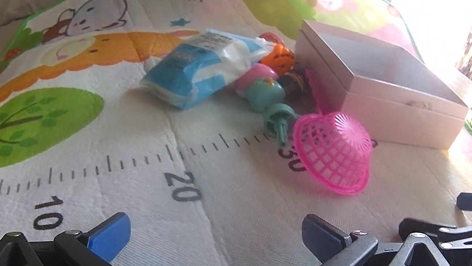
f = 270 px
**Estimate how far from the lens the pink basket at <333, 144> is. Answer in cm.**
Approximately 17.9 centimeters.

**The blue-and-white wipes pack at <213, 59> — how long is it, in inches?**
Approximately 4.5 inches.

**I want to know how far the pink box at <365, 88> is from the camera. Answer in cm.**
Approximately 22.1 centimeters.

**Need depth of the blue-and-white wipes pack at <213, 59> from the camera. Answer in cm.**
Approximately 24.8 centimeters.

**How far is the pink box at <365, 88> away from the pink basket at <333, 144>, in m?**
Approximately 0.089 meters.

